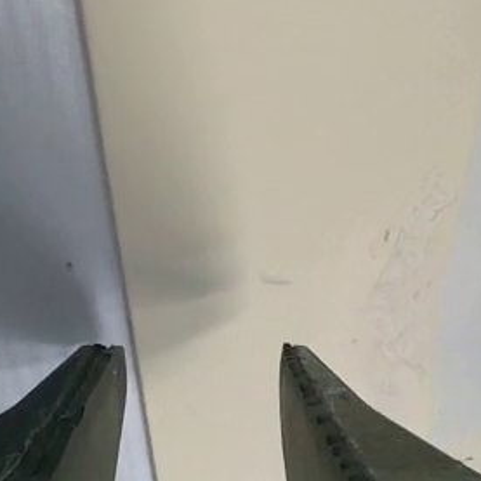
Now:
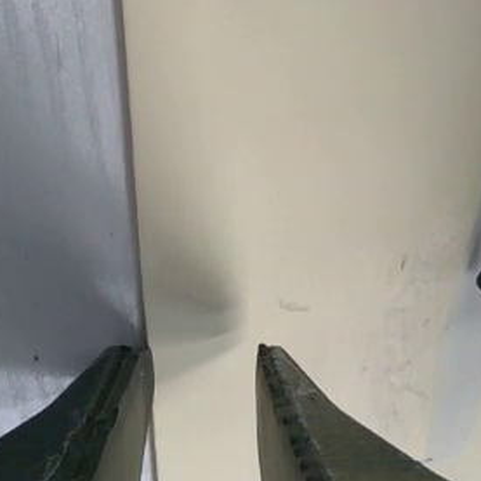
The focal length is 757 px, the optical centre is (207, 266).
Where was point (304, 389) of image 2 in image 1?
on the gripper
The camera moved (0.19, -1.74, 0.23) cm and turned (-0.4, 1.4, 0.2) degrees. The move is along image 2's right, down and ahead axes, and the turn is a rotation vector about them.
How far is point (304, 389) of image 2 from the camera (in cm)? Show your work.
Match in image 1: it moves with the camera, so can't triangulate
Depth by eye: about 11.5 cm
